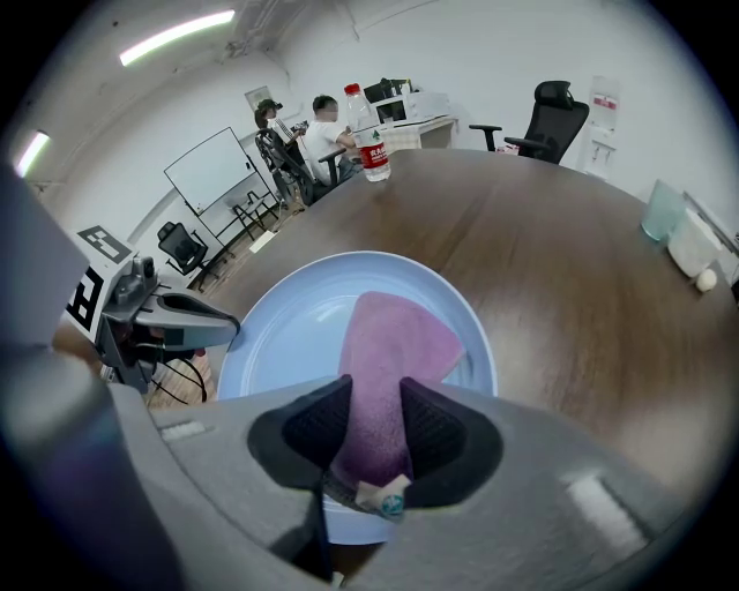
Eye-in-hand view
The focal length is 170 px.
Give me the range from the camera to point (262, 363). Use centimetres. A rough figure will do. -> 17
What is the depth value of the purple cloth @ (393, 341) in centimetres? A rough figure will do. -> 11
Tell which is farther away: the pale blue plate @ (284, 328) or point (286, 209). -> point (286, 209)
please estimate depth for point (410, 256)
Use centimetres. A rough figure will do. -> 21
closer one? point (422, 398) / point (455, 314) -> point (422, 398)
